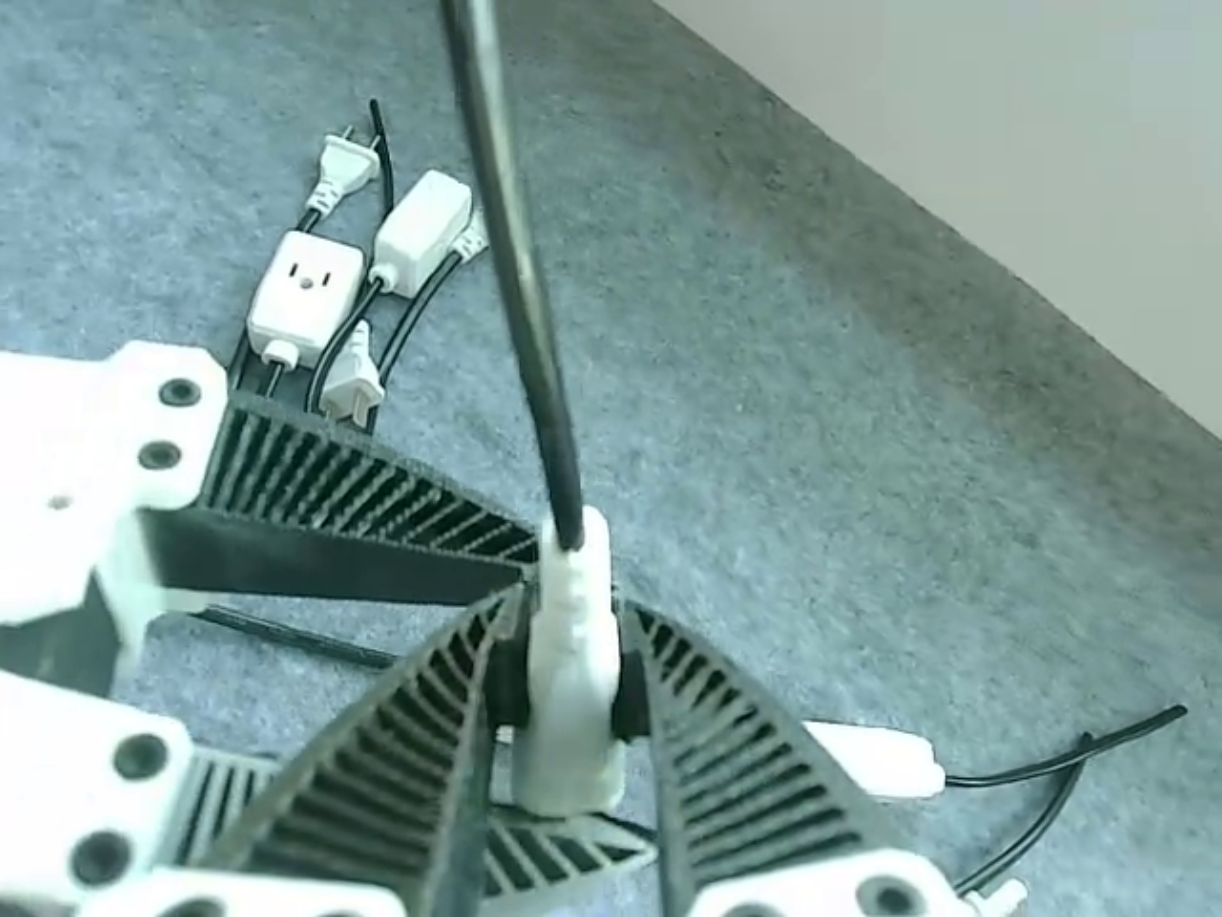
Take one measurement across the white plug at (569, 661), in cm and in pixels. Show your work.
Actual size ≈ 1.2 cm
Opposite edges: (527, 661), (619, 661)
Size in pixels = 619 - 527 = 92 px
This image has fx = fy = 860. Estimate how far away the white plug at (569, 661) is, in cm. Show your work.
Depth = focal length * actual size / size in pixels = 860 * 1.2 / 92 = 11.2 cm
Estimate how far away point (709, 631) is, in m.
0.316
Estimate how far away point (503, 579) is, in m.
0.150
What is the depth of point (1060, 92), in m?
0.412
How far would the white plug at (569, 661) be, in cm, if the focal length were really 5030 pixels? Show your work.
Depth = focal length * actual size / size in pixels = 5030 * 1.2 / 92 = 65.6 cm
